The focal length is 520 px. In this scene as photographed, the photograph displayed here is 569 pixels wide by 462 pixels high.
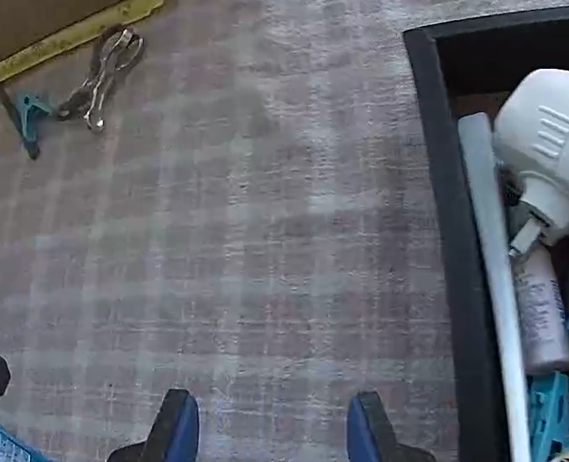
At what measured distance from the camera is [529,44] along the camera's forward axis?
0.694 ft

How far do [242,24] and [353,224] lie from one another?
0.544 feet

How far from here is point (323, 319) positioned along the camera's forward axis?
24.1cm

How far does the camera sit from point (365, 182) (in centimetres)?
25.6

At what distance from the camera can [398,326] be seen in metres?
0.23

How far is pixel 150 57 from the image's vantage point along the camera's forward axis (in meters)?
0.35

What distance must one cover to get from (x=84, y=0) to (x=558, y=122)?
0.38 m

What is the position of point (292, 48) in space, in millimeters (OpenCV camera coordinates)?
(5, -112, 303)

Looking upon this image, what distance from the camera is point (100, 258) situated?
0.995 ft

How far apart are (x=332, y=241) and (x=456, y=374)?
10.2cm

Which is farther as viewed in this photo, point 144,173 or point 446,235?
point 144,173

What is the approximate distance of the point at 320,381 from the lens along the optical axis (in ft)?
0.76

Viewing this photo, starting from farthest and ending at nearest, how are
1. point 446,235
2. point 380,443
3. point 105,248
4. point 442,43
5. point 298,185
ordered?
point 105,248
point 298,185
point 442,43
point 446,235
point 380,443

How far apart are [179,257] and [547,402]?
200 mm

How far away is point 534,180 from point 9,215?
0.35m

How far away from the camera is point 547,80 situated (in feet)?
0.60

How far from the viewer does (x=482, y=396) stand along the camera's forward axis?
161mm

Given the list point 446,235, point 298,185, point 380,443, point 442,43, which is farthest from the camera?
point 298,185

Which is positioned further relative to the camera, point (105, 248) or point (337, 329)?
point (105, 248)

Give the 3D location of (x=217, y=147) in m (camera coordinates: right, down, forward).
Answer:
(-0.039, -0.048, 0.298)

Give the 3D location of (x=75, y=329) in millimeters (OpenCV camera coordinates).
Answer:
(-127, 59, 294)

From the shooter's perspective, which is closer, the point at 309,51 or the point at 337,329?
the point at 337,329

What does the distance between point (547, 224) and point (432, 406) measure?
0.09 m
